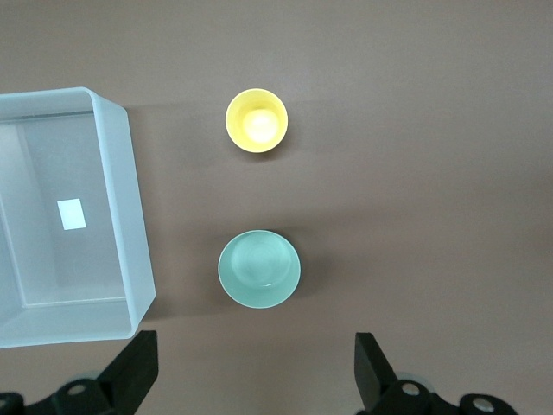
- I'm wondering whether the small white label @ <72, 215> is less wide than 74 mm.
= Yes.
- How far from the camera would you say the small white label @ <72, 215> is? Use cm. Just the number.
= 49
